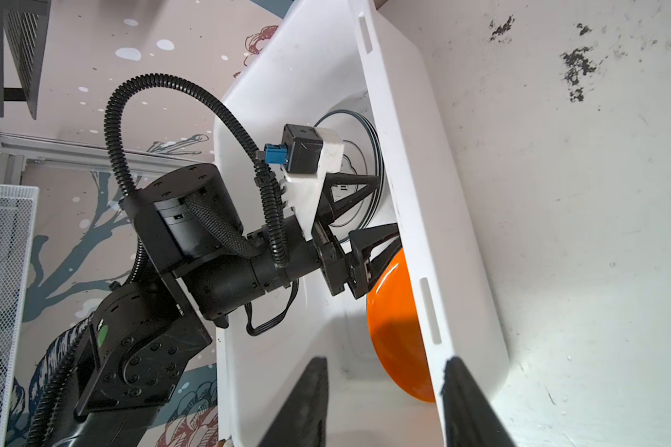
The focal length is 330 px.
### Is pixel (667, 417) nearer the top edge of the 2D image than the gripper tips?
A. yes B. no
B.

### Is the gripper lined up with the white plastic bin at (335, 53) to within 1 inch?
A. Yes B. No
B.

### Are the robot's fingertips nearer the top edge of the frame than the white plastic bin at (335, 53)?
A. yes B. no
B.

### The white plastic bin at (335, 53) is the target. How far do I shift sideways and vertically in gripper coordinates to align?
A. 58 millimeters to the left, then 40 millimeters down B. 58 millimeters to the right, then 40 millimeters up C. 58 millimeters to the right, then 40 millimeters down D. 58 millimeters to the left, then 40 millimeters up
D.

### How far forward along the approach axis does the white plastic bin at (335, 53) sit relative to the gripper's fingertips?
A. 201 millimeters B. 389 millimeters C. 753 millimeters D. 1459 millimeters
B.

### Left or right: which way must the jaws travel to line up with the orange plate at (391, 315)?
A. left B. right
B.

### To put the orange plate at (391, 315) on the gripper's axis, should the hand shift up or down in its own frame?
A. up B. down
B.

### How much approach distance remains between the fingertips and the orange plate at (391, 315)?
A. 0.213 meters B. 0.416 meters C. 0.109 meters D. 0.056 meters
A.

